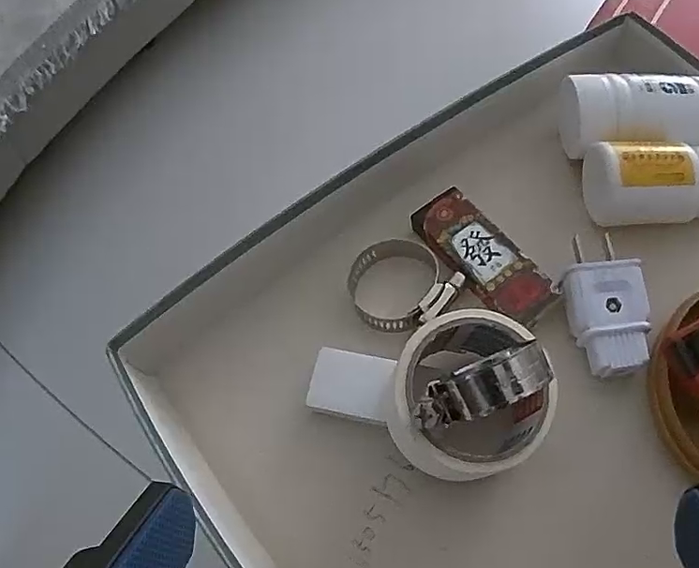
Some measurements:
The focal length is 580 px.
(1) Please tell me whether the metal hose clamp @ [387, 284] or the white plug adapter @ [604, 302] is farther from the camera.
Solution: metal hose clamp
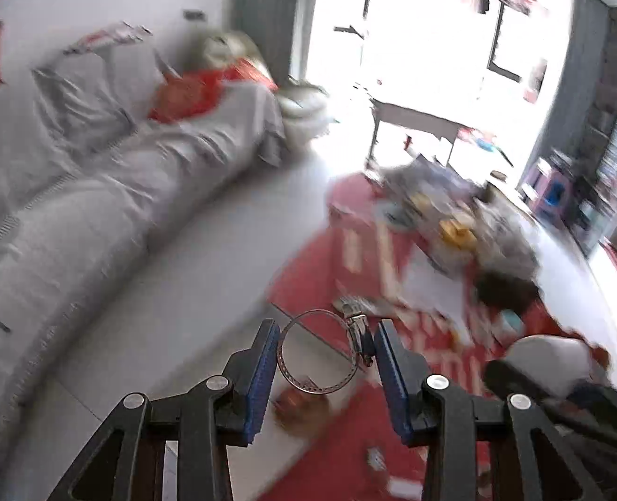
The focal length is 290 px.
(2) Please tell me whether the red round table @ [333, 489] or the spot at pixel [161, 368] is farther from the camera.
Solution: spot at pixel [161, 368]
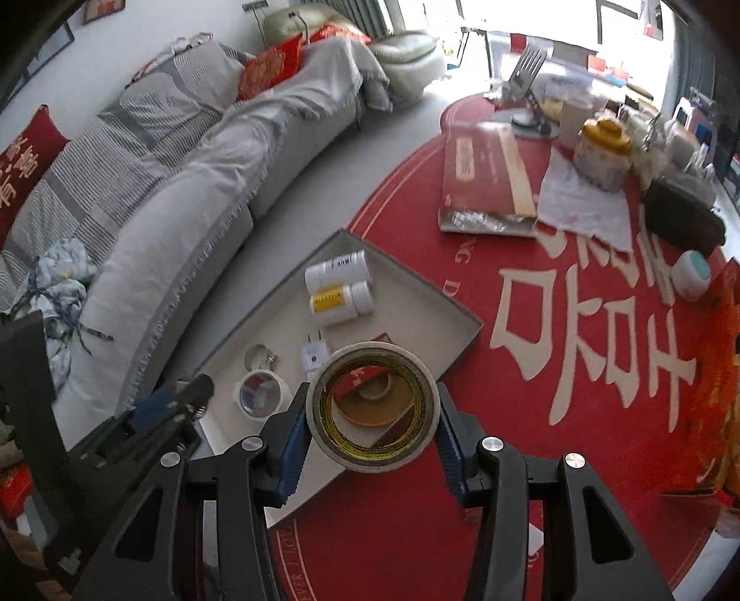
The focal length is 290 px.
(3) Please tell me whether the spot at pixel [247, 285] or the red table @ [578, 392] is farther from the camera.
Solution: spot at pixel [247, 285]
